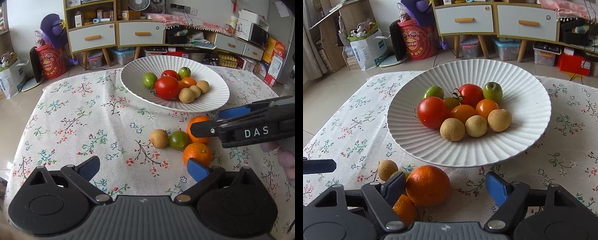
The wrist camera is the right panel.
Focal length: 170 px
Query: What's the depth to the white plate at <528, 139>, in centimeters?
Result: 15 cm
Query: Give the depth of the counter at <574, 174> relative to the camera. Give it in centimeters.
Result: 15 cm
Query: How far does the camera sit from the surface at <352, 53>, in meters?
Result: 1.39 m
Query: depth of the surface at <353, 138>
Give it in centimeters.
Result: 25 cm
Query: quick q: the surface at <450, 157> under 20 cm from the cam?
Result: yes
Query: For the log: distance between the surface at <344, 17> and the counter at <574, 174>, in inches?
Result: 71 in
